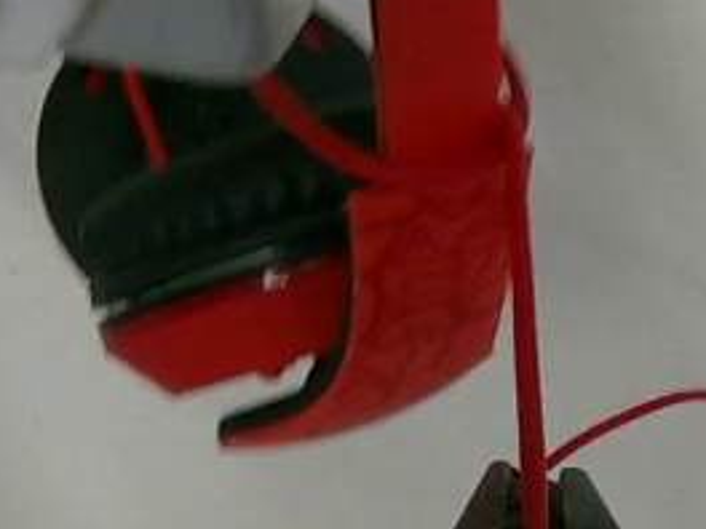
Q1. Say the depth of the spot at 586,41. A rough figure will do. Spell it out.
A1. Three hundred ninety-seven millimetres.

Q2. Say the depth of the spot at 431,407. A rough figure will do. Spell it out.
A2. Four hundred twenty millimetres.

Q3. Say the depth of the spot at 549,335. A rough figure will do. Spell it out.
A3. Three hundred ninety-eight millimetres.

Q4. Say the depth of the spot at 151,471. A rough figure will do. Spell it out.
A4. Four hundred seventy-six millimetres.

